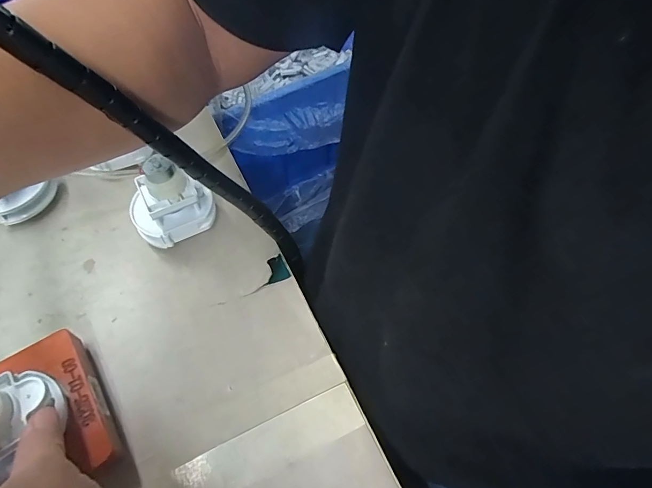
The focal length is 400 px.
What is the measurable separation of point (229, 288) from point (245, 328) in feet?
0.124

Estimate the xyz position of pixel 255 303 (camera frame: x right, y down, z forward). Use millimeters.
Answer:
(-58, 49, 333)

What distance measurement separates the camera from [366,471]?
0.908 ft

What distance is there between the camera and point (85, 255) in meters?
0.347

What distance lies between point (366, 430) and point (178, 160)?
22.1 centimetres

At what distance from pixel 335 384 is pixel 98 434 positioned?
159mm

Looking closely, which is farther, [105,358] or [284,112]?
[284,112]

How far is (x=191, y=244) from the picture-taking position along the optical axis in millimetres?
355

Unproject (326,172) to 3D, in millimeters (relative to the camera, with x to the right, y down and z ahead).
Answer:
(-1, -179, 1006)

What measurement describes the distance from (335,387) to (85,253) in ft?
0.801

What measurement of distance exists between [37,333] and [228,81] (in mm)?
249

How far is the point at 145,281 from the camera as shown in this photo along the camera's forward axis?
33.7 cm

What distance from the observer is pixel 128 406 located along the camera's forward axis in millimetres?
286

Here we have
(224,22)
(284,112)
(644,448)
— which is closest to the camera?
(644,448)

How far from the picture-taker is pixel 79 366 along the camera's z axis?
272 mm

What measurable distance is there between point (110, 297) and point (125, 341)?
4.2 centimetres

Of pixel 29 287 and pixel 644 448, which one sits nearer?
pixel 644 448

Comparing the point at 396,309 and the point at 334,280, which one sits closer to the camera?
the point at 396,309

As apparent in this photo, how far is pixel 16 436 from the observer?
22.4 cm

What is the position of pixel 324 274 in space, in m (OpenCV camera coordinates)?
(-0.001, 0.024, 0.322)

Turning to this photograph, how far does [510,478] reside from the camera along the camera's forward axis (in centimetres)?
28.5

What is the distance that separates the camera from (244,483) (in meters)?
0.267

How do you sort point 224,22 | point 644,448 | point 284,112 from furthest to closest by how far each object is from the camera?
point 284,112
point 224,22
point 644,448
